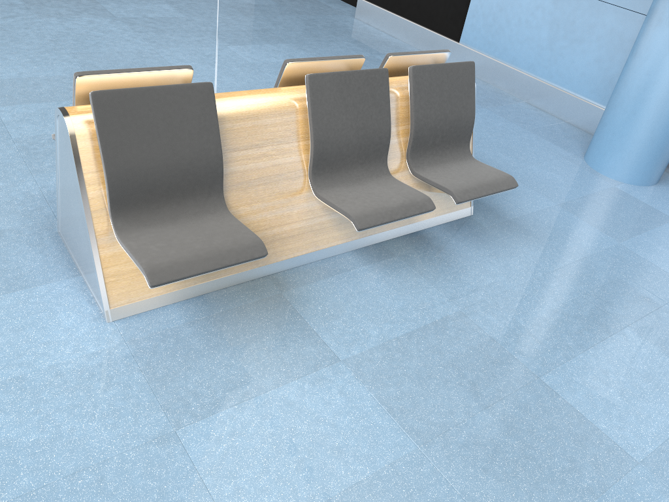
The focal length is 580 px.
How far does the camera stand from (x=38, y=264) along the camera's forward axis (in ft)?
8.71

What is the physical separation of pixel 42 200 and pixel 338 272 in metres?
1.62

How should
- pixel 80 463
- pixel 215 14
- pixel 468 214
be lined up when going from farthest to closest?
pixel 215 14 → pixel 468 214 → pixel 80 463

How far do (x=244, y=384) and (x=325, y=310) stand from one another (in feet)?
1.93

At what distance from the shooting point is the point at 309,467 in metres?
2.02

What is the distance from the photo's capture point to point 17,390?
2087 mm

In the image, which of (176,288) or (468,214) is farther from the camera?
(468,214)

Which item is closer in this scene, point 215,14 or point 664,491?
point 664,491

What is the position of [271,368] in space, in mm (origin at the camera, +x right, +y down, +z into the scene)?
(-257, 480, 2358)

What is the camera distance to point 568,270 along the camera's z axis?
3317 millimetres

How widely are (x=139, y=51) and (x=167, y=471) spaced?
4278 millimetres

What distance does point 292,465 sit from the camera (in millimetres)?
2011

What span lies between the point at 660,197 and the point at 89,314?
158 inches

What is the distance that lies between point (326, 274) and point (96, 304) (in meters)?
1.08

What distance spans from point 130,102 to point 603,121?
3.68m

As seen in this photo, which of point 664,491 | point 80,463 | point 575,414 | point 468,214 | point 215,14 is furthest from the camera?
point 215,14

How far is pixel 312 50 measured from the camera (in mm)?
6000

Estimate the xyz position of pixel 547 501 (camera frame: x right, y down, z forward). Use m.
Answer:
(0.76, 0.89, 2.05)

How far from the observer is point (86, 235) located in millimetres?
2371

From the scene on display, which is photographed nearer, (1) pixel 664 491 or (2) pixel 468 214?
(1) pixel 664 491

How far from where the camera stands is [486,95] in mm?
5676

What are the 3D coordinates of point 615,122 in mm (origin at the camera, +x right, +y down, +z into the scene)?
(2111, -966, 4358)

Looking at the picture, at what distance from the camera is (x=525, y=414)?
2.37m
